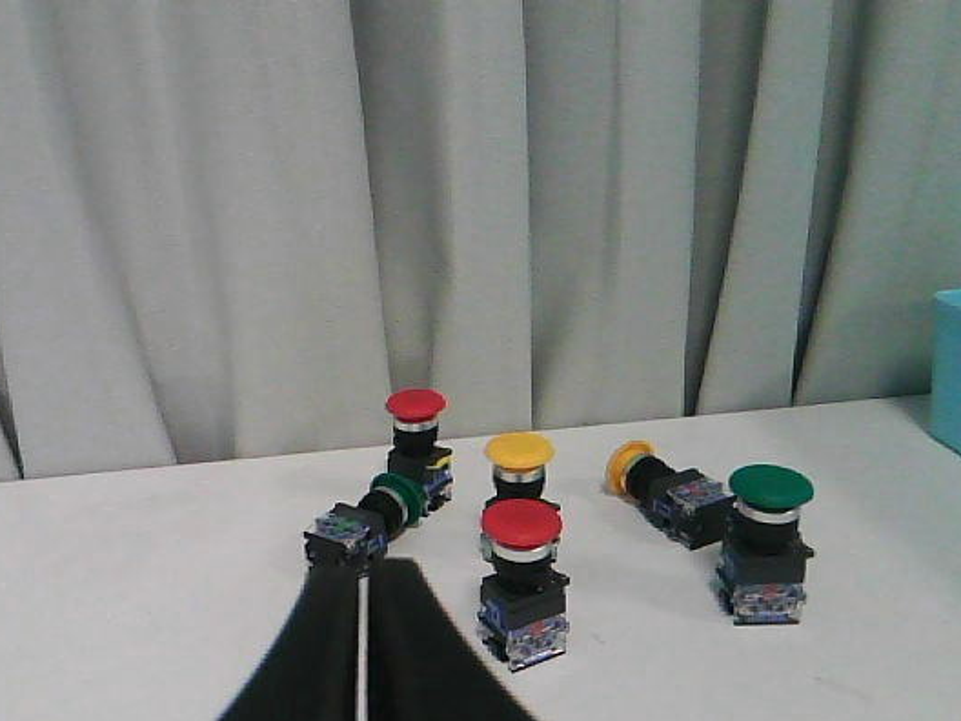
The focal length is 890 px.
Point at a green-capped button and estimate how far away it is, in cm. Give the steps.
Position in the image: (767, 487)
Edges: (732, 487), (812, 487)
Span in the image = 812 - 732 = 80 px
Actual span ≈ 3.7 cm
Depth = focal length · actual span / span in the image = 890 · 3.7 / 80 = 41.2 cm
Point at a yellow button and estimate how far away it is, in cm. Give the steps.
Position in the image: (523, 450)
Edges: (486, 451), (554, 451)
Span in the image = 554 - 486 = 68 px
Actual span ≈ 3.6 cm
Depth = focal length · actual span / span in the image = 890 · 3.6 / 68 = 47.1 cm
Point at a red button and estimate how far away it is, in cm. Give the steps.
Position in the image: (523, 523)
Edges: (483, 524), (561, 524)
Span in the image = 561 - 483 = 78 px
Actual span ≈ 3.7 cm
Depth = focal length · actual span / span in the image = 890 · 3.7 / 78 = 42.2 cm
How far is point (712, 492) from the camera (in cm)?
51.6
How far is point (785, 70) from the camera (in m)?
0.575
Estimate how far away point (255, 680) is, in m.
0.087
